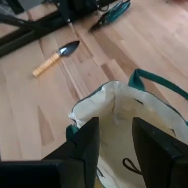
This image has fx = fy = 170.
Prompt: Which way to the trowel at 55,56 from the tool tip, left or right? Use a full sentence.
Response: In the photo, the trowel at 55,56 is found to the left of the gripper.

Prompt: how much further forward from the gripper tips to the trowel at 55,56
[m] Use a full sentence.
Response: The approach depth from the fingertips to the trowel at 55,56 is about 0.419 meters.

